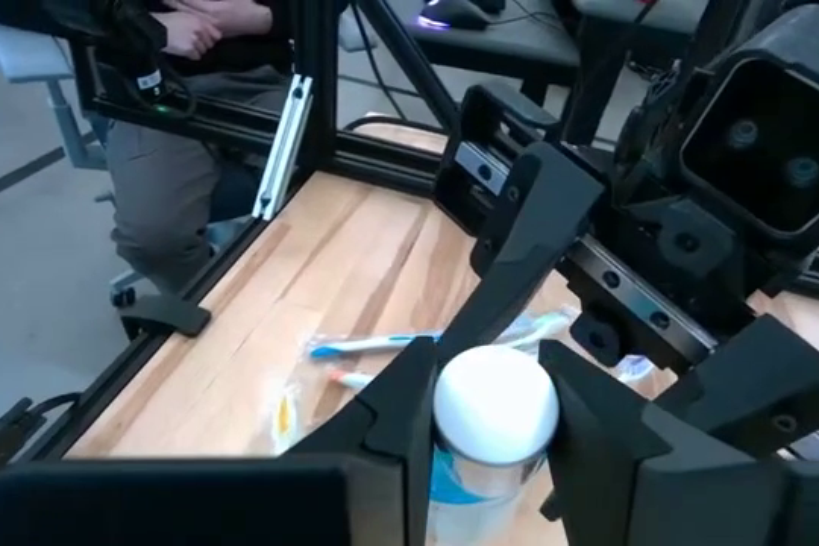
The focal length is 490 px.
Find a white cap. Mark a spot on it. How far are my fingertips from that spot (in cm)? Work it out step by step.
Where the fingertips would meet: at (487, 359), depth ~ 10.9 cm
White cap: at (495, 395), depth ~ 8.6 cm
Forward = object depth - fingertip depth = 8.6 - 10.9 = -2.3 cm
Right of the fingertips ~ -0.1 cm
Down from the fingertips ~ 0.2 cm
Total distance = sqrt(forward**2 + right**2 + down**2) = sqrt((-2.3)**2 + (-0.1)**2 + 0.2**2) = 2.3 cm
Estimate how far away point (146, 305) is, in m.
0.381
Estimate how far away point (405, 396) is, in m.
0.076
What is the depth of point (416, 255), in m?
0.487
